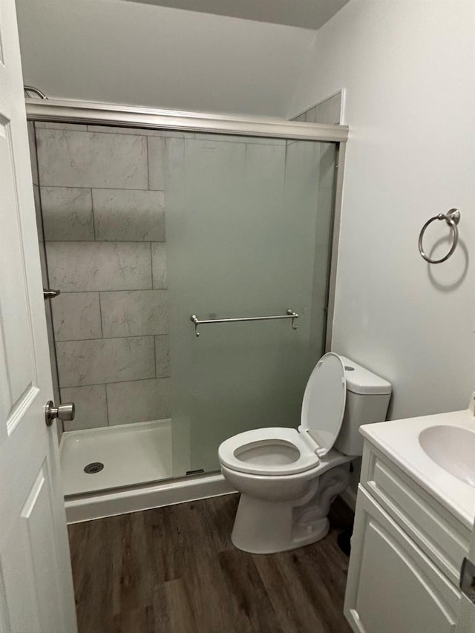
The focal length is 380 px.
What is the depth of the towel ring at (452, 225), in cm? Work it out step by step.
Endpoints: (439, 213), (439, 264)
Real size ~ 17.4 cm
Size in pixels = 264 - 213 = 51 px
Distance = focal length * real size / size in pixels = 380 * 17.4 / 51 = 129.6 cm
